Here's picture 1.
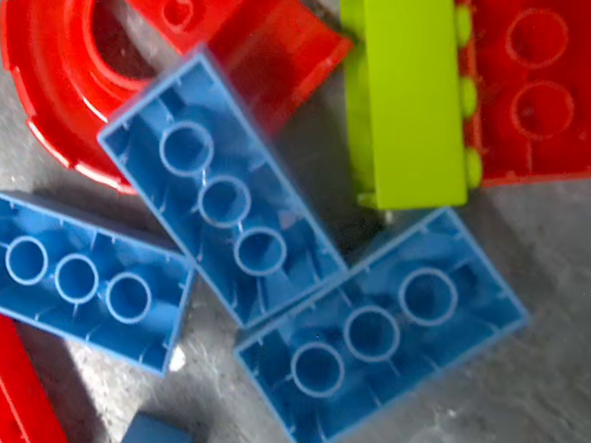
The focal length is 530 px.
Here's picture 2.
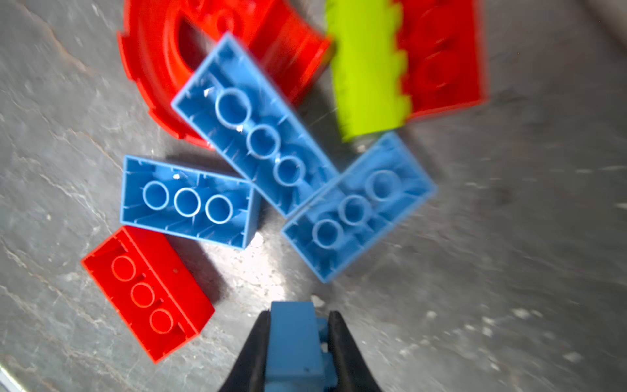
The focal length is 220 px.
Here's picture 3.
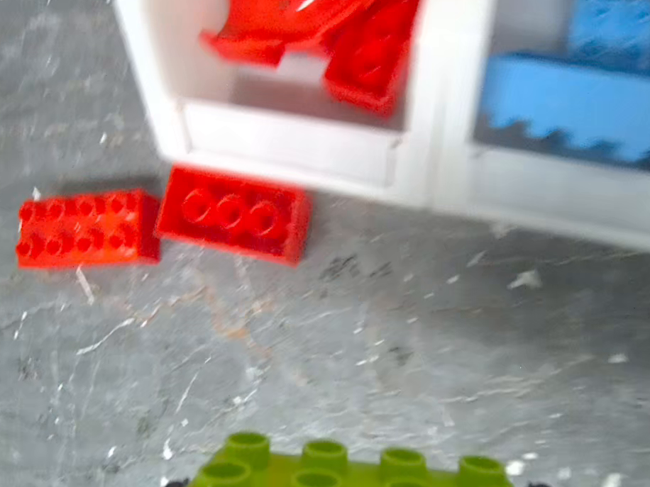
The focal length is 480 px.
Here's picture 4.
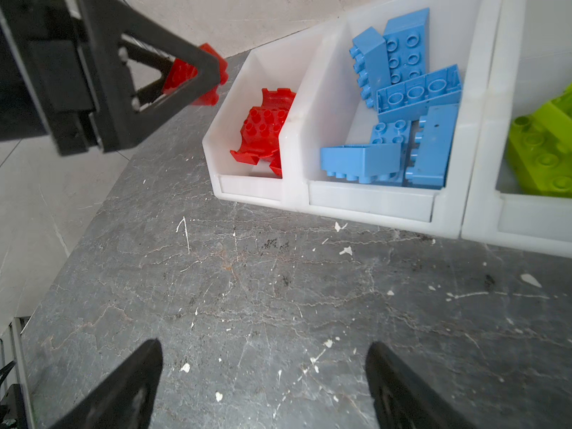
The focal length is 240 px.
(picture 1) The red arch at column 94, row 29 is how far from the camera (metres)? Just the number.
0.148
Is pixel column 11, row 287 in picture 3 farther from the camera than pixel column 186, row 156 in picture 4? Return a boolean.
false
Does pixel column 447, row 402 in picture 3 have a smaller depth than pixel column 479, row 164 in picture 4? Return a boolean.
false
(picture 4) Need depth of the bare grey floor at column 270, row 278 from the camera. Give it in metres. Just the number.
0.242
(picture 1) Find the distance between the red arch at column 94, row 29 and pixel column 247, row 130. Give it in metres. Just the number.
0.064
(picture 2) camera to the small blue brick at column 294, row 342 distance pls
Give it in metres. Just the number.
0.075
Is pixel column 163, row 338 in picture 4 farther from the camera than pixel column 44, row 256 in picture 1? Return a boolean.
true
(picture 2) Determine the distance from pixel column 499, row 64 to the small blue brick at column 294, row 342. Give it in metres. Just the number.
0.150
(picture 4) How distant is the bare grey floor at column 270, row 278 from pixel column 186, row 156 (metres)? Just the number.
0.310
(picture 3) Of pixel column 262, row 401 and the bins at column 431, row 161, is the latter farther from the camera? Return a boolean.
false
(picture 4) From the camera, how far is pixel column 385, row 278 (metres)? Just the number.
0.196
